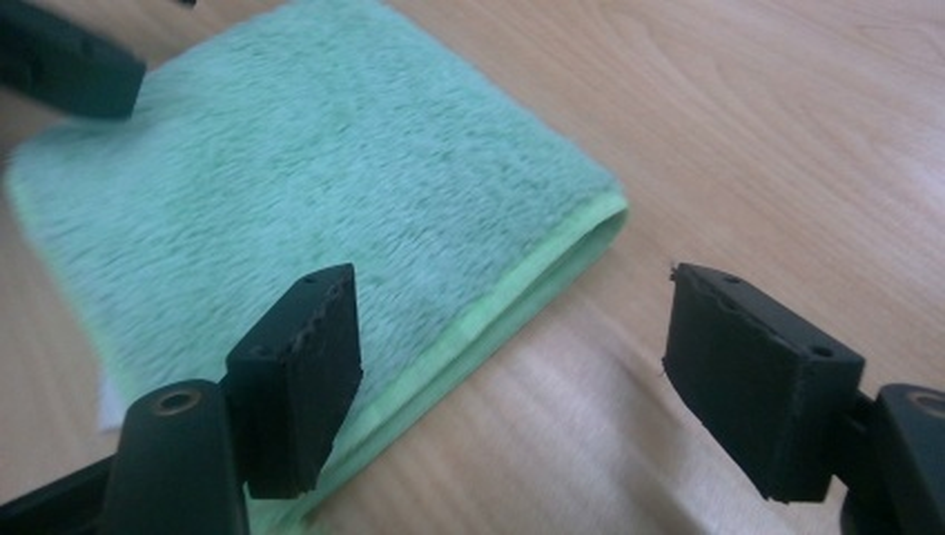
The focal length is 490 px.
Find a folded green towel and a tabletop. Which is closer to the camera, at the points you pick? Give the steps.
Folded green towel: pixel (301, 168), depth ≈ 13.0 cm
Tabletop: pixel (781, 134), depth ≈ 15.3 cm
Comparison: 13.0 < 15.3
Closer to the camera: folded green towel
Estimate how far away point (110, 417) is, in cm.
12.3
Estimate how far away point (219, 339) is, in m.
0.098
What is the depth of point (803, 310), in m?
0.123
